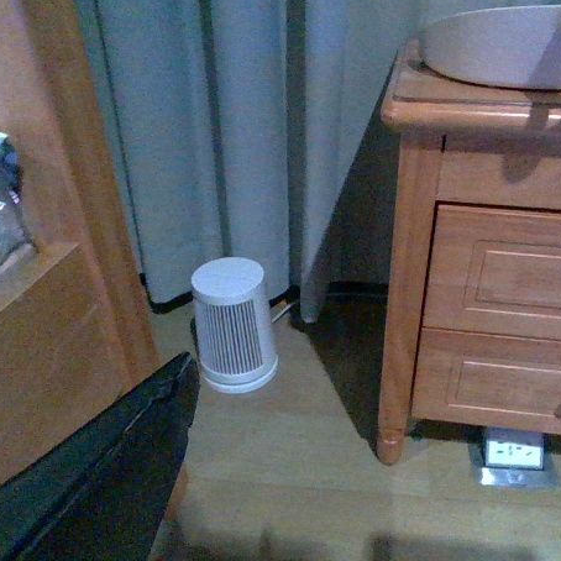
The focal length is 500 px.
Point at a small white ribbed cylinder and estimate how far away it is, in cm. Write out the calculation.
Location: (235, 324)
Edge pixels: (223, 259), (243, 392)
Apparent size = sqrt((243 - 223)**2 + (392 - 259)**2) = 134 px
True size ~ 22.1 cm
Depth = focal length * true size / apparent size = 500 * 22.1 / 134 = 82.5 cm
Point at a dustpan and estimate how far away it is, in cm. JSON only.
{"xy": [535, 48], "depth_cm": 40.0}
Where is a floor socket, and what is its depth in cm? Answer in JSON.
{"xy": [513, 451], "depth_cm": 66.6}
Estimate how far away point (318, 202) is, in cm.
78.5
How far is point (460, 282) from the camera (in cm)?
47.6
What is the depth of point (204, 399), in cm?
79.8
